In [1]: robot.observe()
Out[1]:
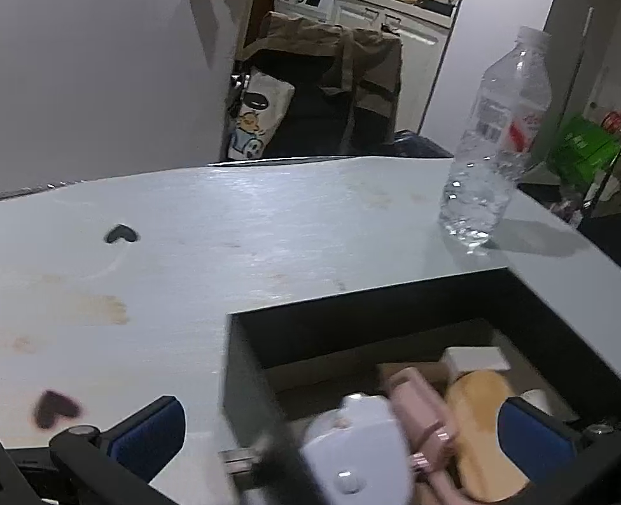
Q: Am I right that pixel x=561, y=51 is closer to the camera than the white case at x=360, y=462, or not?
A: No.
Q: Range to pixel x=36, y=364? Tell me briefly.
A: I'd say 24 cm.
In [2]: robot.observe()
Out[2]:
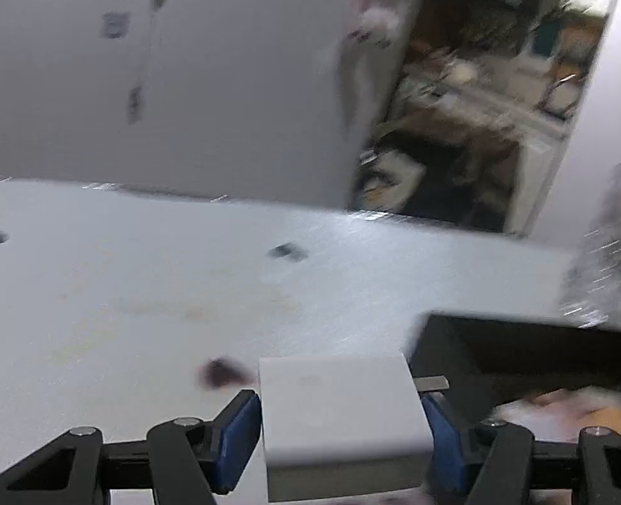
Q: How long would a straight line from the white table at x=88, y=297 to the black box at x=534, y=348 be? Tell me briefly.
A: Roughly 29 cm in a straight line.
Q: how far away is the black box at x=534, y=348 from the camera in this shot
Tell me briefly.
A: The depth is 28 cm.
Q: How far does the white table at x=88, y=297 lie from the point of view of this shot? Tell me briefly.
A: Roughly 29 cm from the viewpoint.
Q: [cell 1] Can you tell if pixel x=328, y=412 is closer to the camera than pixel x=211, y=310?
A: Yes.
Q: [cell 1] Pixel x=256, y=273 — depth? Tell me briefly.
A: Around 35 cm.
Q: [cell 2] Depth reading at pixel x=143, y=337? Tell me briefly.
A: I'd estimate 27 cm.
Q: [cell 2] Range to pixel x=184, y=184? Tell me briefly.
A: Somewhere near 109 cm.
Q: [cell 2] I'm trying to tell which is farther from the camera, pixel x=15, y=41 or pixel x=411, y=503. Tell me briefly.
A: Pixel x=15, y=41 is more distant.
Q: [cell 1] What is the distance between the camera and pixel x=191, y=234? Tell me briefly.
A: The camera is 38 cm from pixel x=191, y=234.
